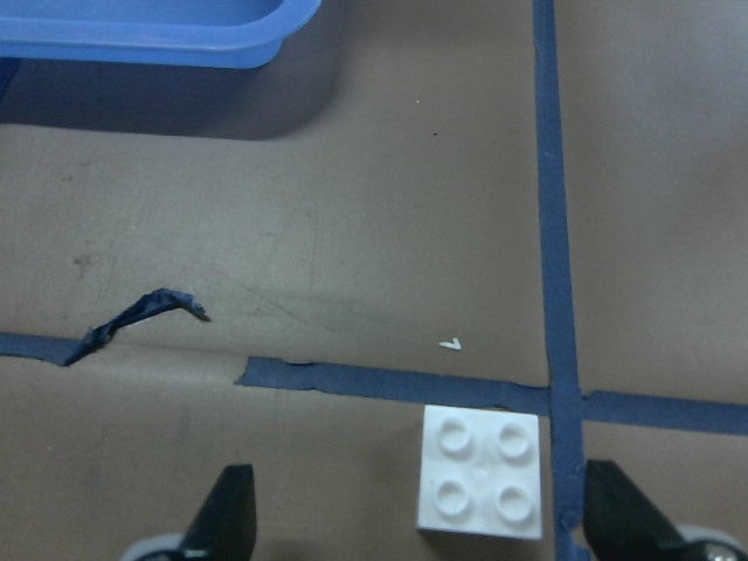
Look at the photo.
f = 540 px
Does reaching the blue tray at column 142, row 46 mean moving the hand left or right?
Left.
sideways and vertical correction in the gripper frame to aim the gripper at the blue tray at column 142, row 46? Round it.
Left by 4 in, then up by 6 in.
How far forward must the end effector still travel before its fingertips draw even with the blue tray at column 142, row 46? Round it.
Roughly 2 in.
